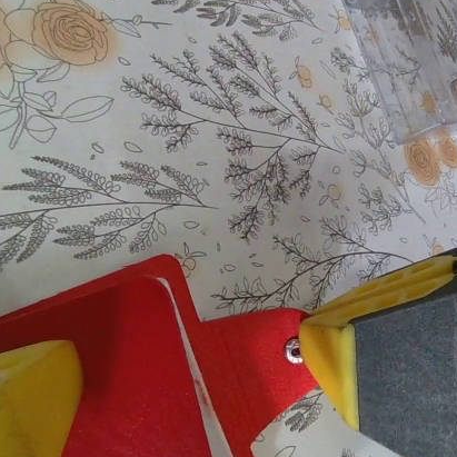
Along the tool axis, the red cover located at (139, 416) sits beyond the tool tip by 2.1 cm.
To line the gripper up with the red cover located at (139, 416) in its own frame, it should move 4.8 cm left and 4.7 cm down.
